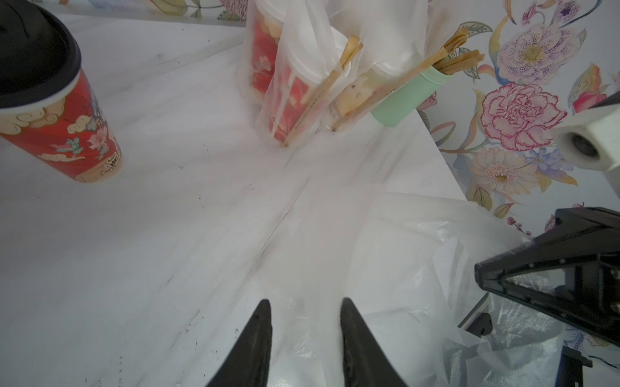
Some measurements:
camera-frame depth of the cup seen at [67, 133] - 190 mm.
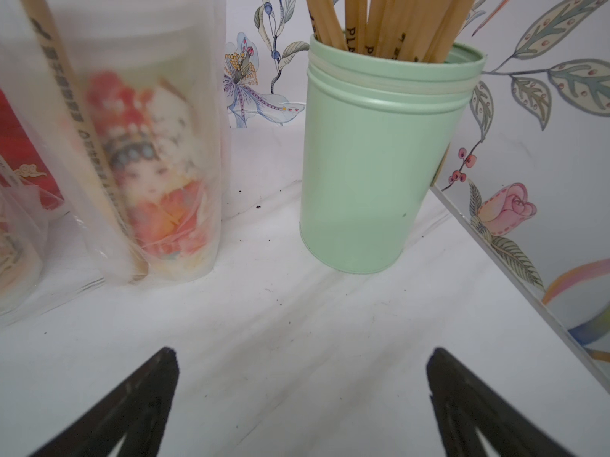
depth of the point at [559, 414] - 165 mm.
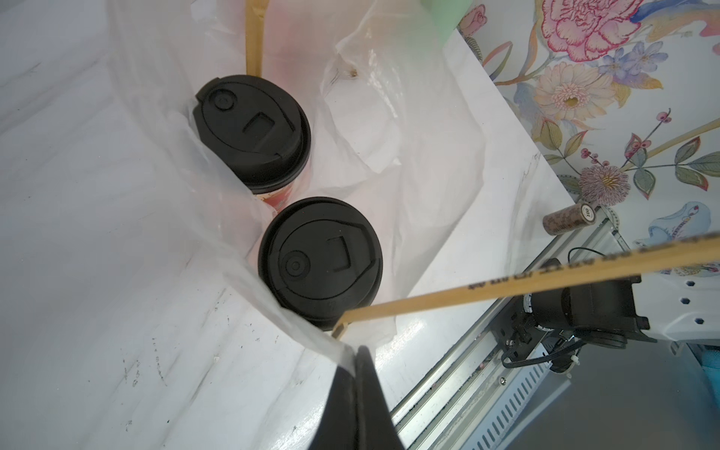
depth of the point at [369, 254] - 166 mm.
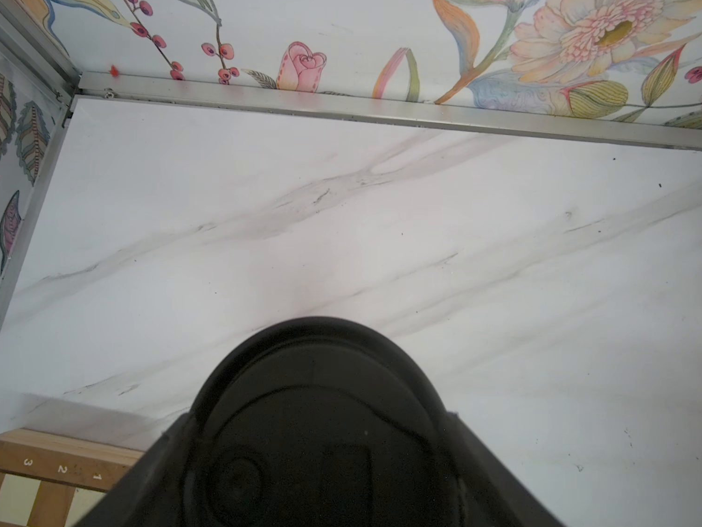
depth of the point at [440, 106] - 352 mm.
